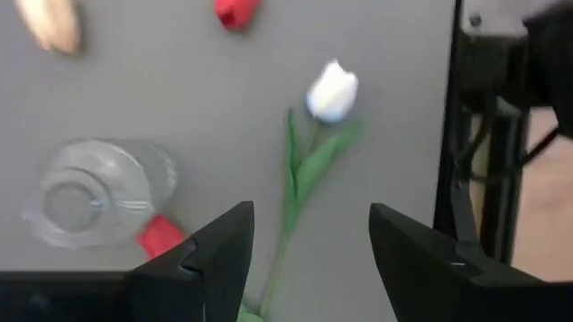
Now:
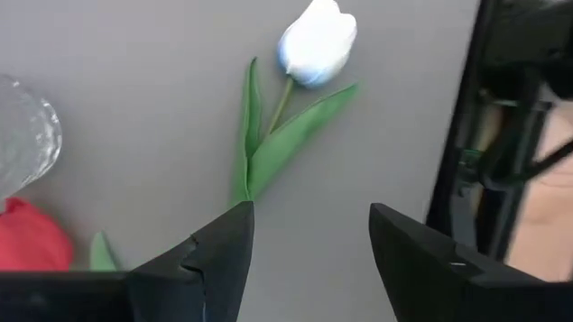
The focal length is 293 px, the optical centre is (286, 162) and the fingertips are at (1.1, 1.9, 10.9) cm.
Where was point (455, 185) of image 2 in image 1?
[452, 180]
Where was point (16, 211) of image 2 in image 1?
[158, 222]
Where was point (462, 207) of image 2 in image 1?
[461, 197]
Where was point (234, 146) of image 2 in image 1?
[284, 170]
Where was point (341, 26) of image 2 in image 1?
[347, 81]
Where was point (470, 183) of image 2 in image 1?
[465, 179]
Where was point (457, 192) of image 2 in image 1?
[454, 185]
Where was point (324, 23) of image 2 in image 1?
[335, 80]
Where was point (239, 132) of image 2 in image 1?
[286, 159]
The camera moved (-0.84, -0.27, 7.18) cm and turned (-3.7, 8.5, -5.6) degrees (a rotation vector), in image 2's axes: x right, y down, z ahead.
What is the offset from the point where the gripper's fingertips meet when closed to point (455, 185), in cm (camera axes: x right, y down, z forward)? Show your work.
Same point in image 1: (452, 180)
Lens distortion: small
With the camera's turn undone = (452, 180) rotated by (3.7, -8.5, 5.6) degrees = (397, 173)
Parallax in x = 397 - 455 = -58 px
Pixels from centre = 397 - 286 = 111 px
Depth = (focal length * move right - pixels from centre * move ahead) / parallax = (293 * (-0.84) - 111 * 7.18) / (-58) = (-246.12 - 796.98) / (-58) = -1043.1 / (-58) = 18.0 cm
Right of the camera = (x - centre x) * depth / focal length = (455 - 286) * 18.0 / 293 = 10.4 cm
Down from the camera = (y - centre y) * depth / focal length = (185 - 162) * 18.0 / 293 = 1.4 cm
From the fingertips = (right, down, depth) - fingertips = (10.4, 1.4, 18.0) - (1.1, 1.9, 10.9) = (9.3, -0.5, 7.1) cm
Would the fingertips close on that exact spot? no
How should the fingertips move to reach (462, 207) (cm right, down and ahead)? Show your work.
Same point in image 1: (461, 197)
Lens distortion: small
With the camera's turn undone = (461, 197) rotated by (3.7, -8.5, 5.6) degrees = (403, 190)
Parallax in x = 403 - 462 = -59 px
Pixels from centre = 403 - 286 = 117 px
Depth = (focal length * move right - pixels from centre * move ahead) / parallax = (293 * (-0.84) - 117 * 7.18) / (-59) = (-246.12 - 840.06) / (-59) = -1086.18 / (-59) = 18.4 cm
Right of the camera = (x - centre x) * depth / focal length = (462 - 286) * 18.4 / 293 = 11.1 cm
Down from the camera = (y - centre y) * depth / focal length = (207 - 162) * 18.4 / 293 = 2.8 cm
From the fingertips = (right, down, depth) - fingertips = (11.1, 2.8, 18.4) - (1.1, 1.9, 10.9) = (10.0, 0.9, 7.5) cm
Would the fingertips close on that exact spot? no
